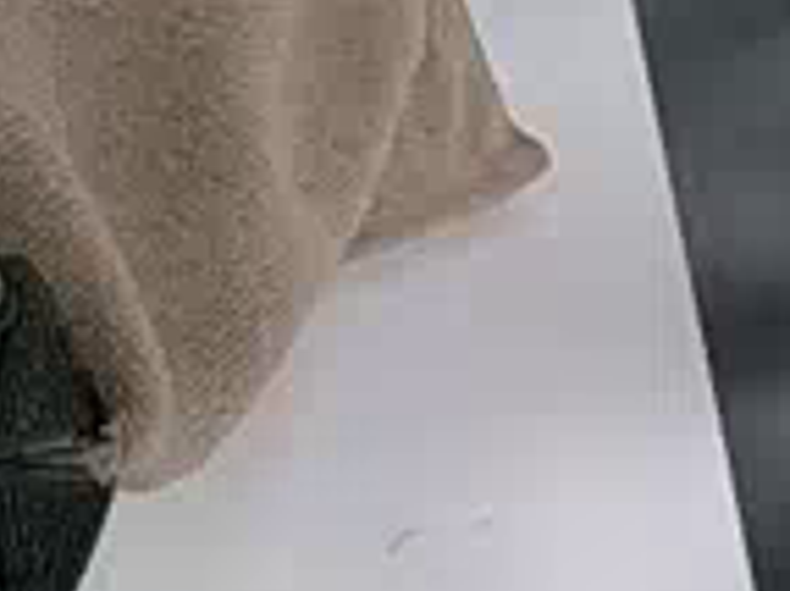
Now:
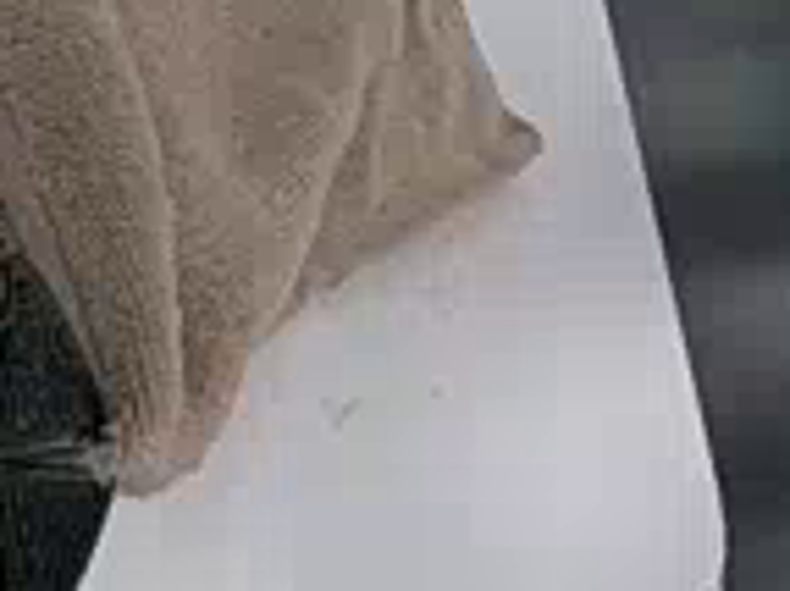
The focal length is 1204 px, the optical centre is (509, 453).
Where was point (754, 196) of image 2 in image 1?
out of view
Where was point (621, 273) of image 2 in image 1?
[670, 403]
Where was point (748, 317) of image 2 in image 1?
out of view
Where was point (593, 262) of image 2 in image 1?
[644, 393]
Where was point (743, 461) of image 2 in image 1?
[788, 575]
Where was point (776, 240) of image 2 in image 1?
out of view
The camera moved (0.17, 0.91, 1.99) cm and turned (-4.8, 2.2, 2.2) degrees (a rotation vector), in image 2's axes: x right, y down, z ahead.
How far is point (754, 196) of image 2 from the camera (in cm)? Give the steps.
Match in image 1: out of view, so can't triangulate
Estimated depth ≈ 442.5 cm
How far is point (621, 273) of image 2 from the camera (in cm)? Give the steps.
Match in image 1: (670, 403)
Lens distortion: small
Without the rotation = (670, 403) rotated by (4.8, -2.2, -2.2) degrees = (620, 297)
Shift in y = 297 - 273 = 24 px
Pixels from centre = 297 - 453 = -156 px
Depth = (focal length × move down - pixels from centre × move ahead) / shift = (1204 × 0.91 - (-156) × 1.99) / 24 = (1095.64 - (-310.44)) / 24 = 1406.08 / 24 = 58.6 cm
